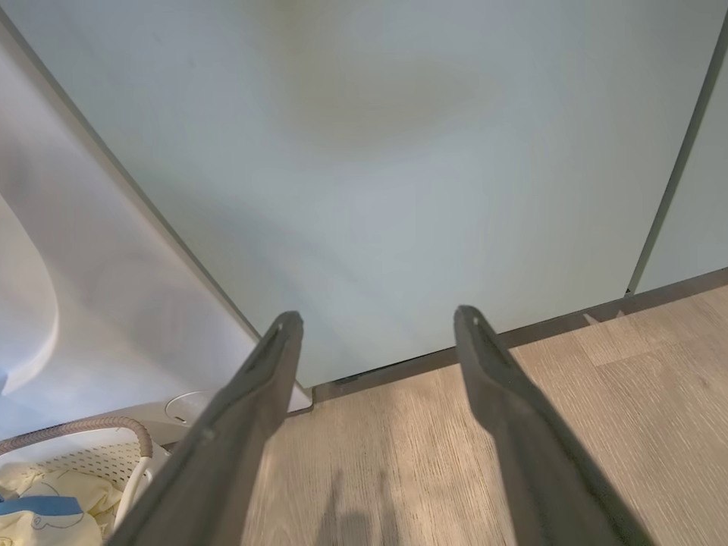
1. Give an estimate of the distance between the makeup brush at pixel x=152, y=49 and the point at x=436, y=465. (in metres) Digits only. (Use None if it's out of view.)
None
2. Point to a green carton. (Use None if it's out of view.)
None
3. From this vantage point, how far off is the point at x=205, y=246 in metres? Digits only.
0.29
